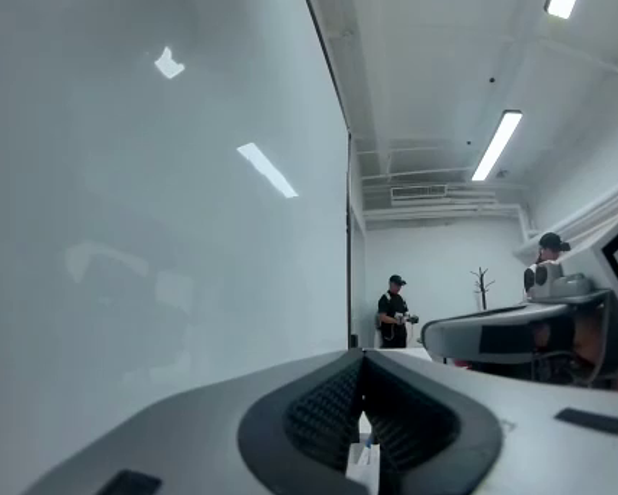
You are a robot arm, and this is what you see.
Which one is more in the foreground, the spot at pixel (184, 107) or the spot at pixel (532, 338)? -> spot at pixel (532, 338)
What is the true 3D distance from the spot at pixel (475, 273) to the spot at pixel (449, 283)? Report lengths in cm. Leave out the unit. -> 51.6
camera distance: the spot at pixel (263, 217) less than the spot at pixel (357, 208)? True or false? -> true
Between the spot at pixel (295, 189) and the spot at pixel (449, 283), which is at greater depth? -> spot at pixel (449, 283)
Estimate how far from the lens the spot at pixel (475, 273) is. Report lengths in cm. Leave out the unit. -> 300.7
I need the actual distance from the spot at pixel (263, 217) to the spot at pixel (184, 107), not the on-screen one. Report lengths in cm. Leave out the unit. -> 11.6
